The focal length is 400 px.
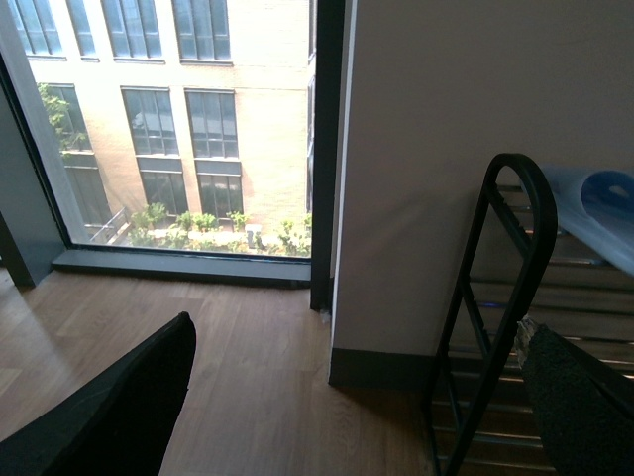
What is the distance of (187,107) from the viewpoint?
2.899ft

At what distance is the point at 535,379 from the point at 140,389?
0.277 feet

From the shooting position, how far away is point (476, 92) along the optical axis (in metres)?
0.450

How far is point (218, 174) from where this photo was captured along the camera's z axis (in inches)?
37.95

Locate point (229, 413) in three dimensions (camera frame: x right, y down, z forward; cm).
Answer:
(-16.6, 32.6, 75.5)

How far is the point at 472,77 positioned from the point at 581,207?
18.3 centimetres

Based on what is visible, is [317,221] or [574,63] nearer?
[574,63]

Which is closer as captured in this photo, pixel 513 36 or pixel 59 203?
pixel 513 36

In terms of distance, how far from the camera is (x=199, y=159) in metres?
0.949

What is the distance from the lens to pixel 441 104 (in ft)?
1.518

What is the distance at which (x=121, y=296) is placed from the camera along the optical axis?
1078 mm

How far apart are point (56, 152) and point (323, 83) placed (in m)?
0.777

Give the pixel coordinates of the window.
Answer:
(179, 119)

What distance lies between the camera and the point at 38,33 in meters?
0.832

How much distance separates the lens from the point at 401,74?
17.77 inches

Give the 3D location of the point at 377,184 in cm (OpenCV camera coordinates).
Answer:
(8.3, -7.8, 53.1)

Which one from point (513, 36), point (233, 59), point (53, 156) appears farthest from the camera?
point (53, 156)

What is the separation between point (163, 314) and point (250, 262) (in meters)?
0.271
